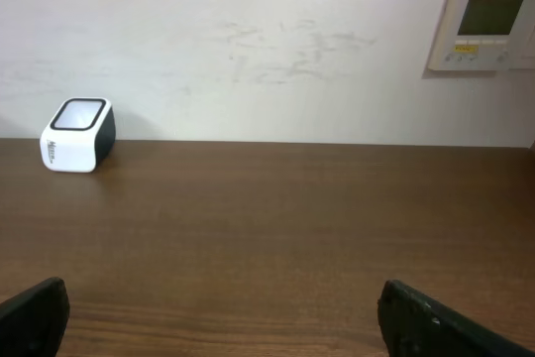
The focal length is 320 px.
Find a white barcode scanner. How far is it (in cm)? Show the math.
Pixel: (78, 134)
Opposite edges: (42, 135), (115, 135)
Span in the image = 115 − 42 = 73 px
True span ≈ 12.1 cm
Depth = focal length × true span ÷ span in the image = 320 × 12.1 ÷ 73 = 53.0 cm
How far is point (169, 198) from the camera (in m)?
0.455
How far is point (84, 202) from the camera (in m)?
0.445
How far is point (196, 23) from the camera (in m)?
0.530
